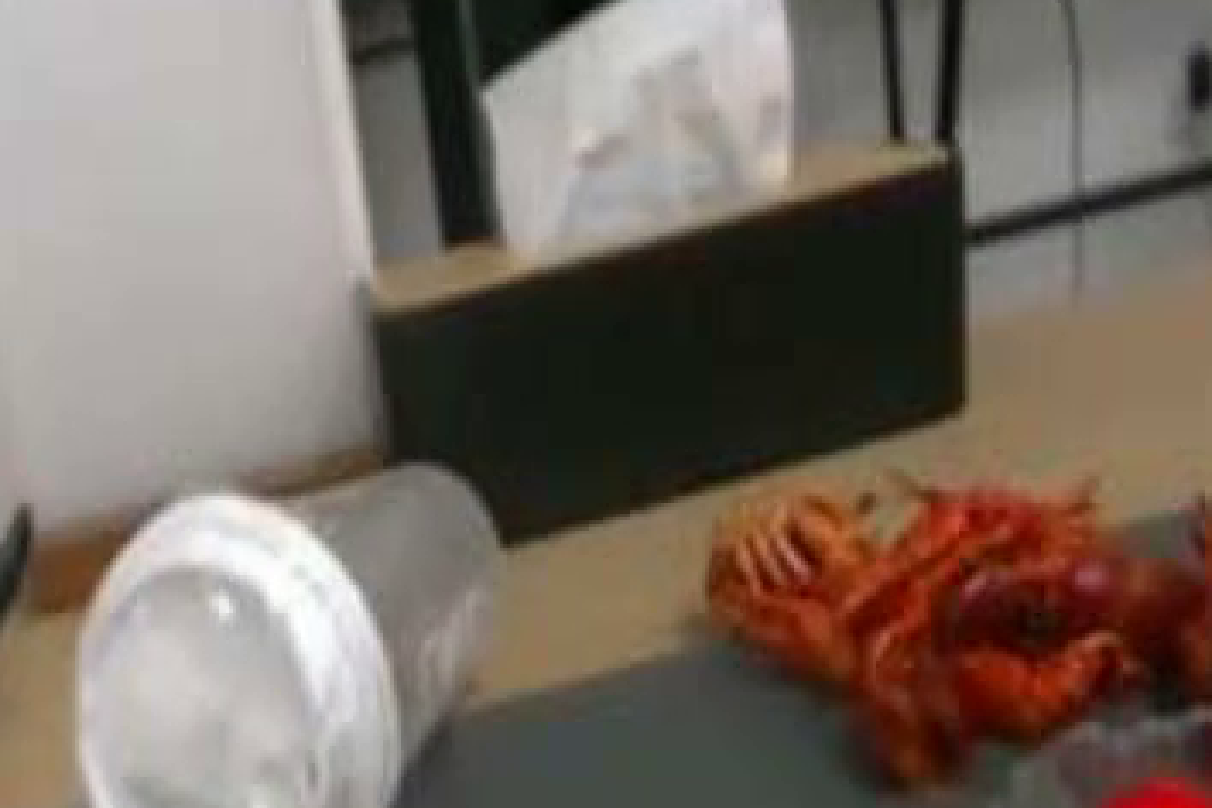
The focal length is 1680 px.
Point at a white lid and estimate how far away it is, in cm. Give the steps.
Position in the image: (241, 751)
Edges: (80, 717), (398, 717)
Apparent size = 398 − 80 = 318 px
Physical size ≈ 8.1 cm
Depth = focal length × physical size / apparent size = 1680 × 8.1 / 318 = 42.8 cm
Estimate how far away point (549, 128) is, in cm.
67.4
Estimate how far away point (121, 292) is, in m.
0.685
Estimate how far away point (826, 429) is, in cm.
64.8
